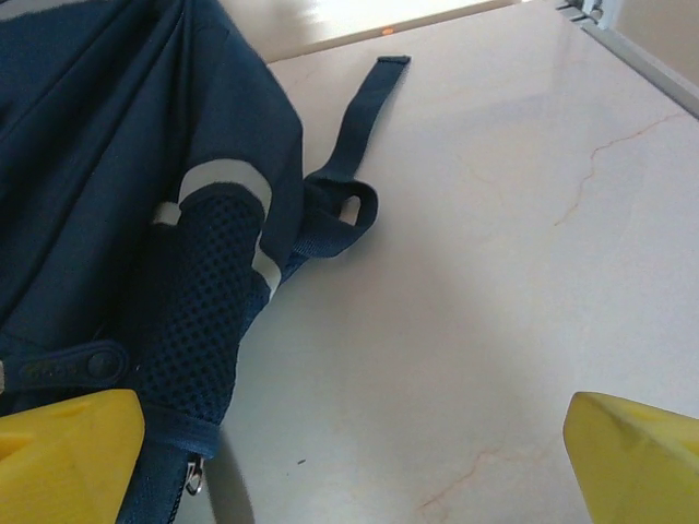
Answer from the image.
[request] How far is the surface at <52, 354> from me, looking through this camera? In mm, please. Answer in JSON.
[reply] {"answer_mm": 118}
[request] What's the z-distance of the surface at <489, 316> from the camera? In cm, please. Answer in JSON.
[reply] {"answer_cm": 19}
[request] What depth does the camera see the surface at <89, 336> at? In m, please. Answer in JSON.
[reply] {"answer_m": 0.13}
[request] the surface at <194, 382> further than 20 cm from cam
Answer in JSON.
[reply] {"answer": false}
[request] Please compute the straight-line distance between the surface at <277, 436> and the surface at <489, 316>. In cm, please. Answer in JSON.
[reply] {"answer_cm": 10}
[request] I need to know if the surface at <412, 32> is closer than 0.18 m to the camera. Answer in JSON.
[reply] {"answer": false}
